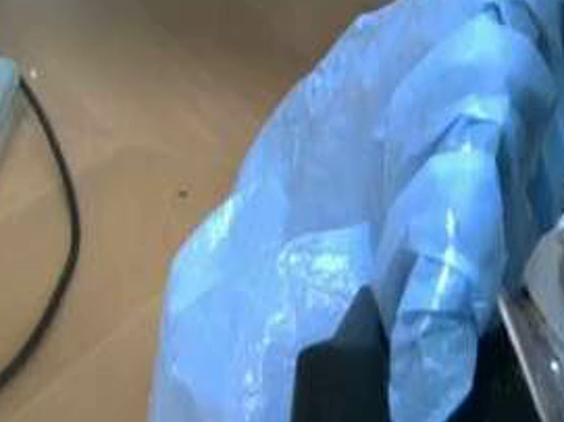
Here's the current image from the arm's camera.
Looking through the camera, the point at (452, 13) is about 14 centimeters away.
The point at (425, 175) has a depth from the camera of 12 centimeters.
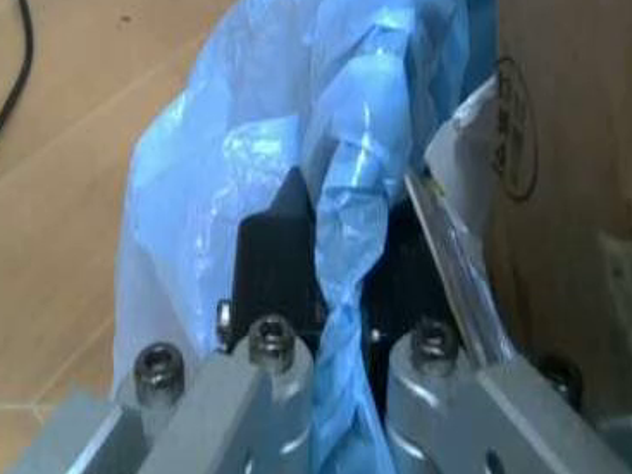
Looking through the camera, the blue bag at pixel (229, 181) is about 14 centimeters away.
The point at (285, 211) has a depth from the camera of 12 centimeters.
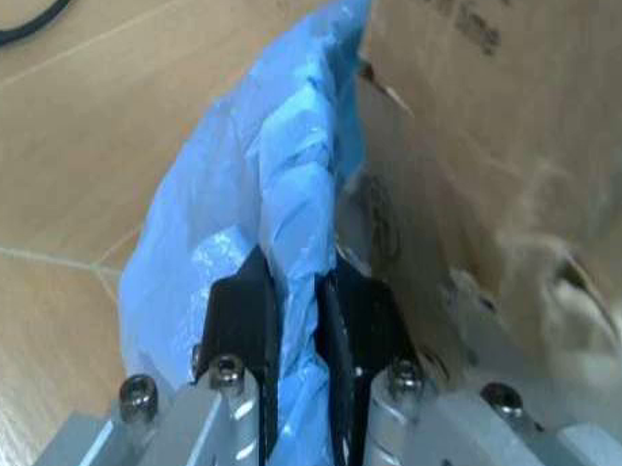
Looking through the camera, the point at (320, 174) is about 13 centimeters away.
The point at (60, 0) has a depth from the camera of 38 centimeters.
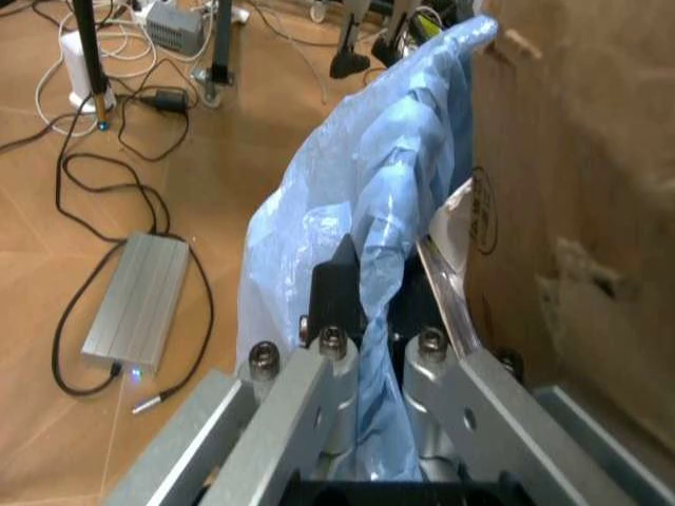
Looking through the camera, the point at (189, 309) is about 81 centimeters away.
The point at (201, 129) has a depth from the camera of 113 centimeters.
